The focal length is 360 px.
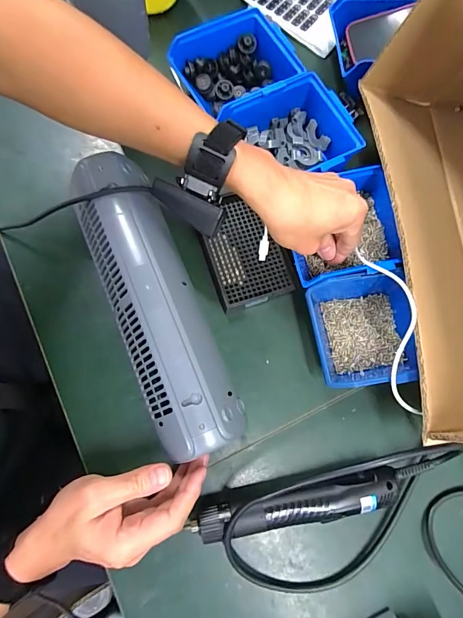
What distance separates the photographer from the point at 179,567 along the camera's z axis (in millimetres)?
354

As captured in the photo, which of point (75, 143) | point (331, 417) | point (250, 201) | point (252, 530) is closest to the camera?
point (250, 201)

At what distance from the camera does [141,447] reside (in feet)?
1.194

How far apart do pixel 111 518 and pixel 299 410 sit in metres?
0.209

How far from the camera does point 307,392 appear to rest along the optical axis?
1.296 feet

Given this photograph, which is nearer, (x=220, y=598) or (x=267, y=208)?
(x=267, y=208)

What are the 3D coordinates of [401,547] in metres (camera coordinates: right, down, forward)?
(0.180, 0.252, 0.376)

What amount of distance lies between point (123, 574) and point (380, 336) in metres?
0.364

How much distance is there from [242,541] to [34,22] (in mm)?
477

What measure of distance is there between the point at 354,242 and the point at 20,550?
418 mm

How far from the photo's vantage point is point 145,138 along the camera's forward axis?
11.62 inches

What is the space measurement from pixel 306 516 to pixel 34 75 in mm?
442

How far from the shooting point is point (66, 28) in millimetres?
261

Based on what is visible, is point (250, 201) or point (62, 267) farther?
point (62, 267)

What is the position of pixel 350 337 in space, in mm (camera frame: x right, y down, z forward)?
(136, 33, 406)

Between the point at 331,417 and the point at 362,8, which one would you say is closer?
the point at 331,417

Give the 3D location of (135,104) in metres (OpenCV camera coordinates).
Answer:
(-0.075, -0.159, 0.278)

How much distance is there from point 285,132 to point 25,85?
299 millimetres

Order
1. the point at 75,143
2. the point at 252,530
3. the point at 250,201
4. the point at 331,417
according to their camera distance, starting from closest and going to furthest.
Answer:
1. the point at 250,201
2. the point at 252,530
3. the point at 331,417
4. the point at 75,143

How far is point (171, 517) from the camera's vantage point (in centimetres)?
29.4

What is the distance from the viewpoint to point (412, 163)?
41.2 centimetres

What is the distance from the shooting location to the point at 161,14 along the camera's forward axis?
1.724ft

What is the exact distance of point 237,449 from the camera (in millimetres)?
379
